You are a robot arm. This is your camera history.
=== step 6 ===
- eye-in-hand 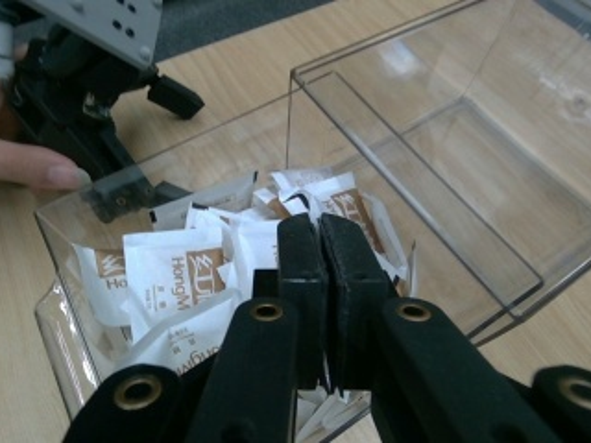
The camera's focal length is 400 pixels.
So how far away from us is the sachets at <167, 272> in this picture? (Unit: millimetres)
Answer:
Around 195 mm
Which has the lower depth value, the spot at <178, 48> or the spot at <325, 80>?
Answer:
The spot at <325, 80>
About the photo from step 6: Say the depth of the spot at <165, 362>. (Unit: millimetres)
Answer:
Around 168 mm
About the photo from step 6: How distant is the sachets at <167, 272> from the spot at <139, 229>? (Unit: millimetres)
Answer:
Around 54 mm
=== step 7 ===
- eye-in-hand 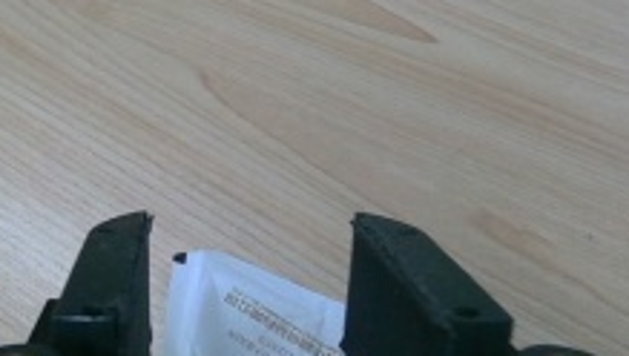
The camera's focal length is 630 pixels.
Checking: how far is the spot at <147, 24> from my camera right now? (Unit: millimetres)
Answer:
Around 203 mm
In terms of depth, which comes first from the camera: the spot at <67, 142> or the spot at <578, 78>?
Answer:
The spot at <67, 142>
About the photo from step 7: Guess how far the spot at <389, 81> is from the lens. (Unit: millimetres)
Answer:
Around 201 mm
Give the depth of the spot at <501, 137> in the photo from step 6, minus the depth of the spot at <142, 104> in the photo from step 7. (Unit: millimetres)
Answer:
153 mm
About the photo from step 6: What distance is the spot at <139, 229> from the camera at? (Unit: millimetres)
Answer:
Around 236 mm
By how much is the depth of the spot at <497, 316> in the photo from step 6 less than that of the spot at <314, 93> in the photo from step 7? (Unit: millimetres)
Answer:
42 mm
